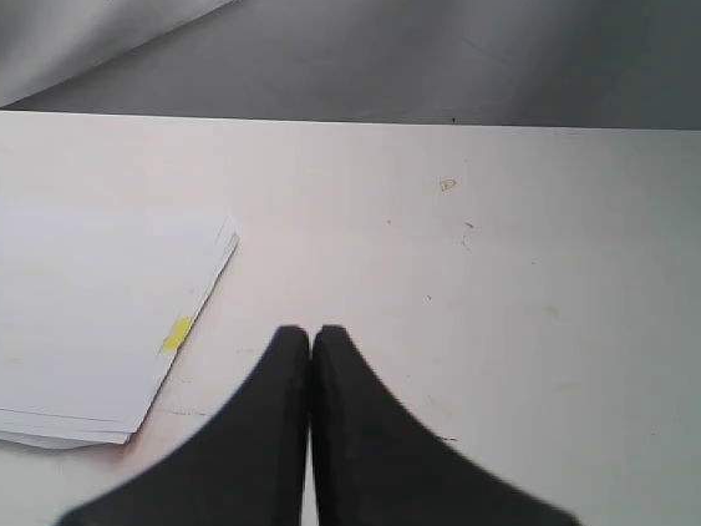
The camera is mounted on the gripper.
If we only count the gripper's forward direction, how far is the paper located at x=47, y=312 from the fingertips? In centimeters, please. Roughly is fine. 26 cm from the fingertips.
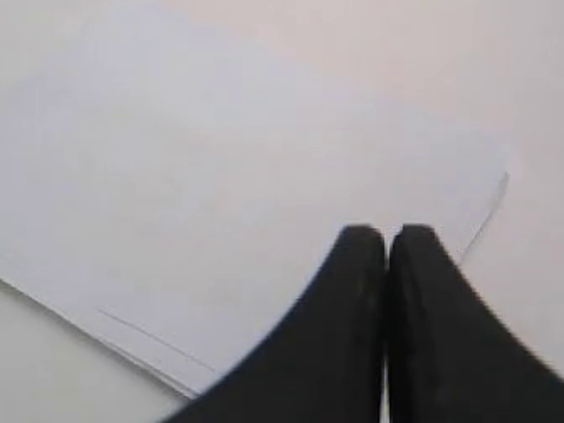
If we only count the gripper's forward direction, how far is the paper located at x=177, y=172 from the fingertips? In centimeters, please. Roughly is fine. 34 cm from the fingertips.
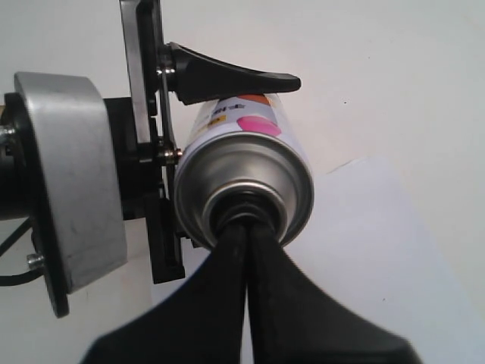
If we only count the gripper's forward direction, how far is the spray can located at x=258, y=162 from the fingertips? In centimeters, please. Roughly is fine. 4 cm from the fingertips.
